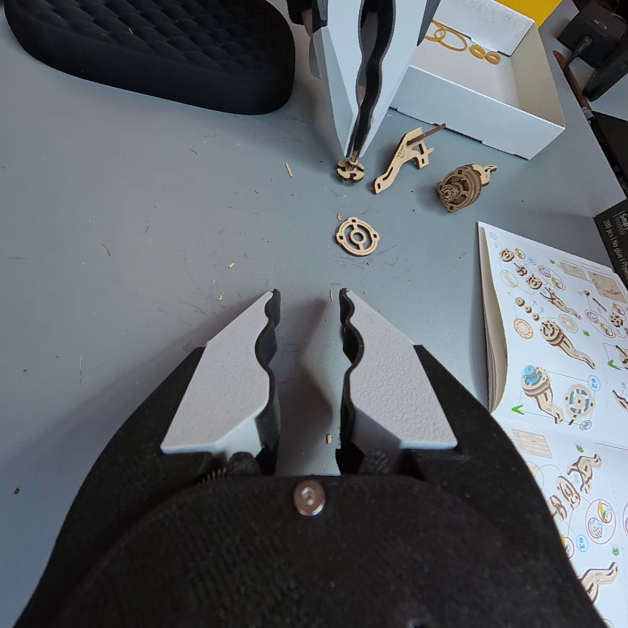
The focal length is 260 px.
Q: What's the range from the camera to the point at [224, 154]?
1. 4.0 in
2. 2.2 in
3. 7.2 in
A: 3.
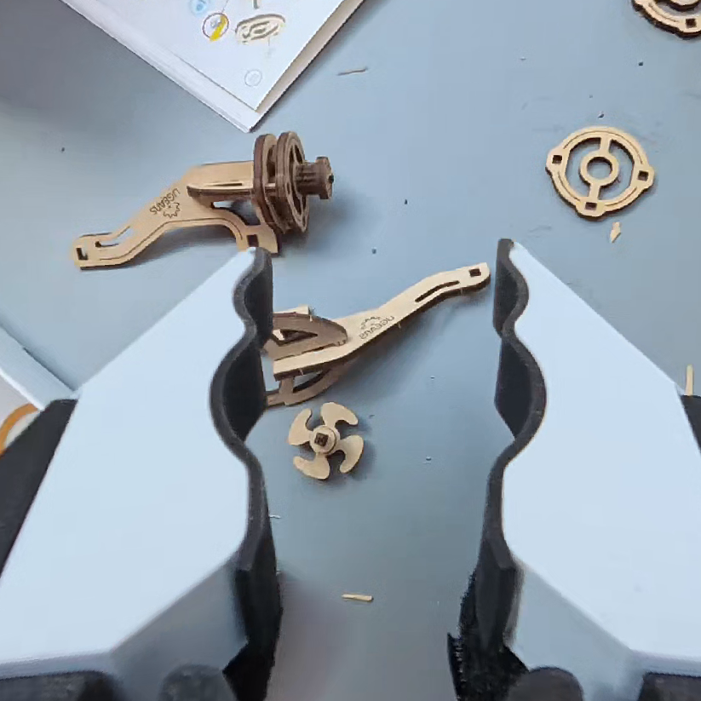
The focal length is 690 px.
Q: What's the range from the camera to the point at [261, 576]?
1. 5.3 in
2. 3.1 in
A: 2.
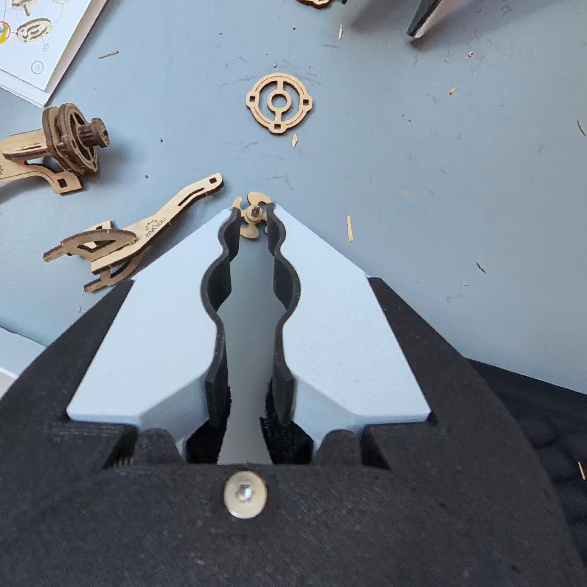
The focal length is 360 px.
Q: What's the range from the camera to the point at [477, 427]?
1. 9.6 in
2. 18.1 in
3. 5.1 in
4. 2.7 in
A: 4.
